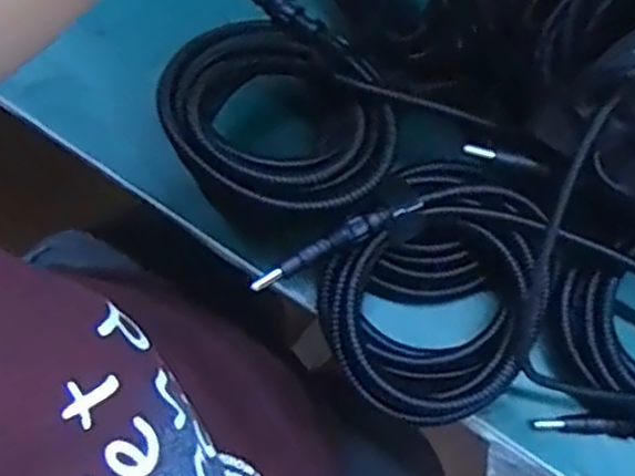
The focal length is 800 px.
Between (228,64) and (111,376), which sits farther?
(228,64)

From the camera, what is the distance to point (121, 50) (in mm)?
493

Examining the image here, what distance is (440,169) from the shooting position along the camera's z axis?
400mm

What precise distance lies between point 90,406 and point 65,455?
0.65 inches

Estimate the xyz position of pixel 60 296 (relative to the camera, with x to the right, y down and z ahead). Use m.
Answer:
(-0.089, 0.020, 0.283)

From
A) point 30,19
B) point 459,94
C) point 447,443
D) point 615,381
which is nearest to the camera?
point 30,19

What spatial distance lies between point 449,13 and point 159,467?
0.825 ft

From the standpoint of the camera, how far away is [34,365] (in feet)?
0.82

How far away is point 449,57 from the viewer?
16.11 inches

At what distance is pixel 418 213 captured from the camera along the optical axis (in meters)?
0.39

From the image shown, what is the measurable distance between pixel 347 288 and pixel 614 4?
187 millimetres

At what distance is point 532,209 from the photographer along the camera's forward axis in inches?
15.24

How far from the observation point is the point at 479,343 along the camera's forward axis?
0.40 m

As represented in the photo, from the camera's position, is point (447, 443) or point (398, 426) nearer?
point (398, 426)

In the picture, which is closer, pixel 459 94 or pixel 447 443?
pixel 459 94

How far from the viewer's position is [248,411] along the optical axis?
437 millimetres

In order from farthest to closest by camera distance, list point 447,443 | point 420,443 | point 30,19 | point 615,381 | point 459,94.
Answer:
1. point 447,443
2. point 420,443
3. point 459,94
4. point 615,381
5. point 30,19

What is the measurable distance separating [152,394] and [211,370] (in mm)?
157

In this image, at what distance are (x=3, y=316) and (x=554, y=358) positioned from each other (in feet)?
0.91

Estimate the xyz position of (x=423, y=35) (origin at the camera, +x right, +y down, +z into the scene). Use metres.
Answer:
(0.055, -0.104, 0.412)

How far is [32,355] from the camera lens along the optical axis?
25.1 cm

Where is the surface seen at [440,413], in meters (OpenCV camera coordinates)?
(0.061, 0.087, 0.394)

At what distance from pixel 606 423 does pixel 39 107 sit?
0.36 metres
